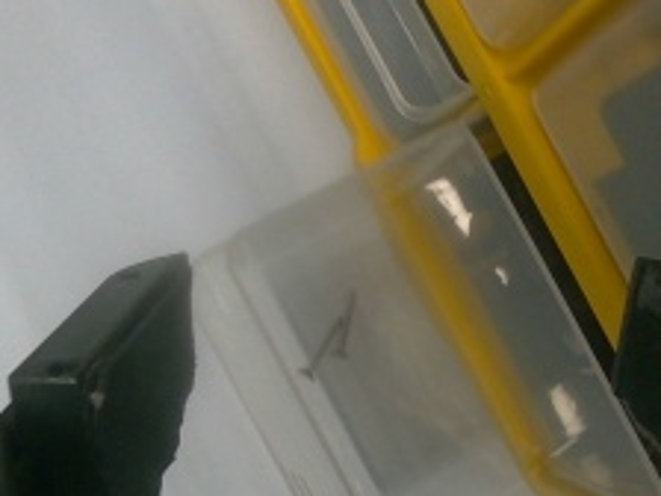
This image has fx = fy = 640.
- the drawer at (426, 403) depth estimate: 25.3 cm
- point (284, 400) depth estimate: 24.7 cm
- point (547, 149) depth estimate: 14.3 cm
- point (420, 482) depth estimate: 24.9 cm
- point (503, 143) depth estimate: 16.1 cm
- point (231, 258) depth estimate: 25.0 cm
